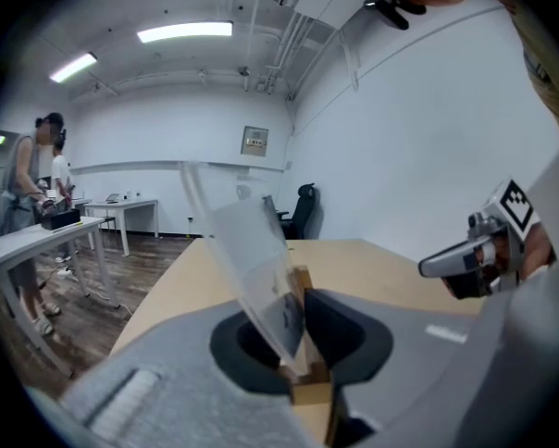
Quick one: the black office chair at pixel (x=299, y=208) nearer the lens than the surface at (x=286, y=142)?
yes

Quick one: the surface at (x=192, y=141) nearer the lens than the surface at (x=407, y=238)?
no

Quick one: the surface at (x=243, y=171) nearer the lens than the surface at (x=375, y=271)?
no

Please tell me the depth of the surface at (x=413, y=242) as seen from the camera. Use millimetres. A rough figure will do. Digits only.
543

distance from camera to the surface at (x=413, y=211) (millimetres)? A rough figure will do. Digits only.
546

Estimate the true distance between the surface at (x=413, y=242) and the black office chair at pixel (x=299, y=208). Use millimetres. A rough figure will do. Digits only.
1288

